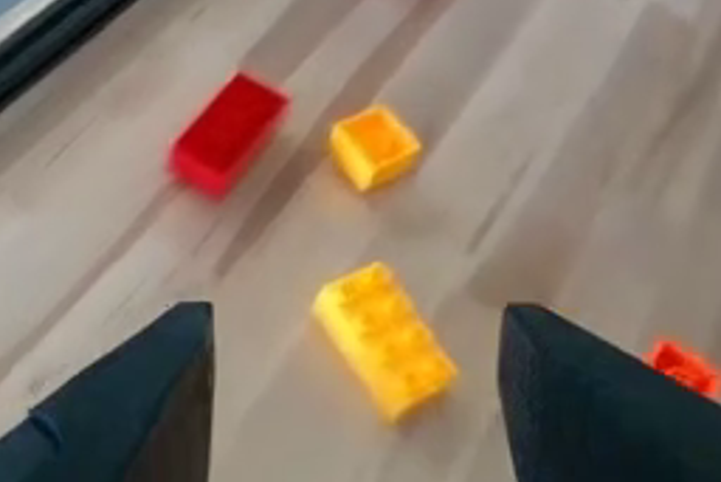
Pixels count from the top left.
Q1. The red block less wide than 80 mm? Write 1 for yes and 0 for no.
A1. 1

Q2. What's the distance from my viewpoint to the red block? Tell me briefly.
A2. Somewhere near 443 mm.

